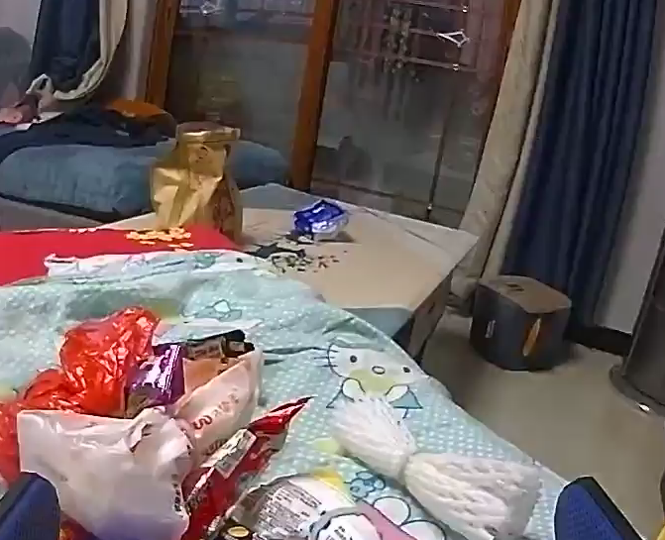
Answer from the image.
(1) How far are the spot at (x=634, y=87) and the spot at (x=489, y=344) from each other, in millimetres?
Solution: approximately 1043 millimetres
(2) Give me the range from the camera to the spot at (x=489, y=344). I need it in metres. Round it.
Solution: approximately 1.94 metres
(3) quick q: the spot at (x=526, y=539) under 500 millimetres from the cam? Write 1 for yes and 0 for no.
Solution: 1
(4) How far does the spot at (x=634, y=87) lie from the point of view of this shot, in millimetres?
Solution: approximately 1878 millimetres
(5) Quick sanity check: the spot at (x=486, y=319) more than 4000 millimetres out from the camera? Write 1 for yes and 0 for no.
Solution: 0
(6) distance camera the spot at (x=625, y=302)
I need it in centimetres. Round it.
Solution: approximately 213 centimetres
